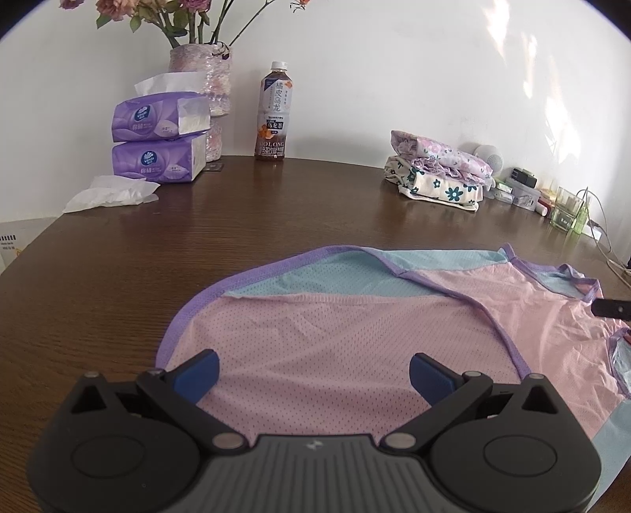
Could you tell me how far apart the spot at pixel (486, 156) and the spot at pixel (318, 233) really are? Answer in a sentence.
I get 22.3 in.
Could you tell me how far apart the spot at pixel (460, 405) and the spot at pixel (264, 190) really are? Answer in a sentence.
I get 15.2 in.
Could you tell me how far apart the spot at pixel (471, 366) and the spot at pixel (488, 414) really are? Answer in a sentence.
I get 4.4 in.
